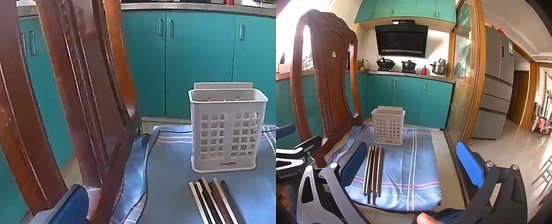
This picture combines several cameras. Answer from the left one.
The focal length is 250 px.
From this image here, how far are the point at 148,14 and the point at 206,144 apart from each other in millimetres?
1161

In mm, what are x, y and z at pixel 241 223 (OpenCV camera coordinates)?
(157, 177, 333)

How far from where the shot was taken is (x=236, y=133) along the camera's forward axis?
43.4cm

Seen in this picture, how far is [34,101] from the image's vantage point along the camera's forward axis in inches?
7.76

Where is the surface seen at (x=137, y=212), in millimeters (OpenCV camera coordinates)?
(-5, 162, 372)

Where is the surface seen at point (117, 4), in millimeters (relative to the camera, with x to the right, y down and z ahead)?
(-50, -226, 485)

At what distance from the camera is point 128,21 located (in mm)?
1452

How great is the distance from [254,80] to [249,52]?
0.604 ft

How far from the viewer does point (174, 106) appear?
1.602 m

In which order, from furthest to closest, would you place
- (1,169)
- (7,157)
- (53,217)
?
(1,169) > (7,157) > (53,217)

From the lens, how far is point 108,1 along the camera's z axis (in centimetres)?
47.7

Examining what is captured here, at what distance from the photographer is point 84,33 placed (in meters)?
0.334

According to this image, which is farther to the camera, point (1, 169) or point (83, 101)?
point (1, 169)

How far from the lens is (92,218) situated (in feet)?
0.868

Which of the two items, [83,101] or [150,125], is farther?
[150,125]

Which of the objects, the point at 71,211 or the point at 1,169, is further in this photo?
the point at 1,169

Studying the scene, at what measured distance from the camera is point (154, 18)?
4.630 feet

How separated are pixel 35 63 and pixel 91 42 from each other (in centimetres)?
66.9

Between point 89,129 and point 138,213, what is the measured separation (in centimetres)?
16.3

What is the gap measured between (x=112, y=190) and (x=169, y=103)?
4.250 ft

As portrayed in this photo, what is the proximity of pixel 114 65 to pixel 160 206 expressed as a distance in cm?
26.0

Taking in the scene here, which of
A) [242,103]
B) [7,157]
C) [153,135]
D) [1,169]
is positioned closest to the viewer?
[7,157]

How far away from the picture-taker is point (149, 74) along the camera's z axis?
155.4 cm
